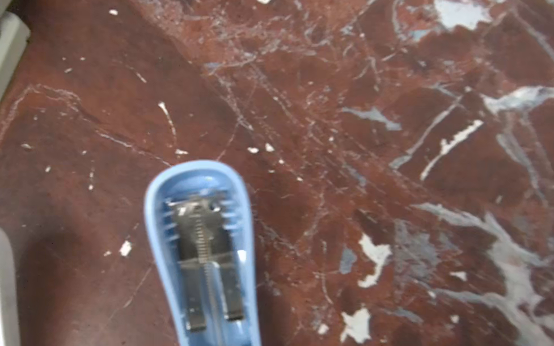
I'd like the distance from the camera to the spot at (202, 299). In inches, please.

4.2 inches

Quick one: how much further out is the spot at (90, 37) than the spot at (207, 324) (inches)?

1.9 inches

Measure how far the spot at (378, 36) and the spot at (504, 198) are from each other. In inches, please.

2.9 inches

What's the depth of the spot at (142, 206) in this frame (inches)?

5.3 inches

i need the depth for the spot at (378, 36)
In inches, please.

6.8 inches

